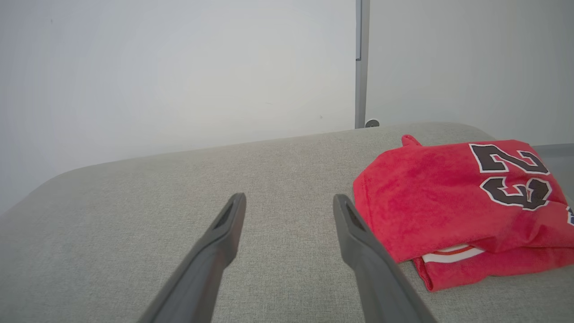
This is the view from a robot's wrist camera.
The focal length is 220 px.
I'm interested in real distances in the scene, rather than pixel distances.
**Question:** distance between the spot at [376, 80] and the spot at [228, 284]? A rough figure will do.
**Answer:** Approx. 0.65 m

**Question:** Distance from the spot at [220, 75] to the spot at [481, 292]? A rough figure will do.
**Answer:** Approx. 0.69 m

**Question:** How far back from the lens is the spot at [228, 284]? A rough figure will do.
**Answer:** Approx. 0.24 m

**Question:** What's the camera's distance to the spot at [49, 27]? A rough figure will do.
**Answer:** Approx. 0.55 m

